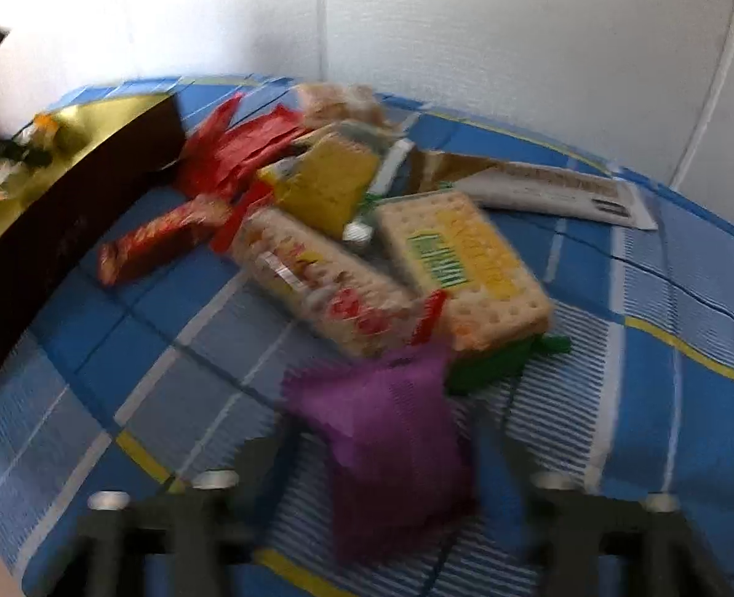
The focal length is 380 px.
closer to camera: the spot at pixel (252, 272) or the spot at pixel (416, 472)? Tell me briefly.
Going with the spot at pixel (416, 472).
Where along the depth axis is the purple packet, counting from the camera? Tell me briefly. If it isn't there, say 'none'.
0.100 m, roughly.
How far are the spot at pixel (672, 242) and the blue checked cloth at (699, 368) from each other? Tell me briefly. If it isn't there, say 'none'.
I get 0.097 m.
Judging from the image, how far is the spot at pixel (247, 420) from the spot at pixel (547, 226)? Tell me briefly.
Straight line: 0.176 m.
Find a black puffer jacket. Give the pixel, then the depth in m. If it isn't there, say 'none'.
none
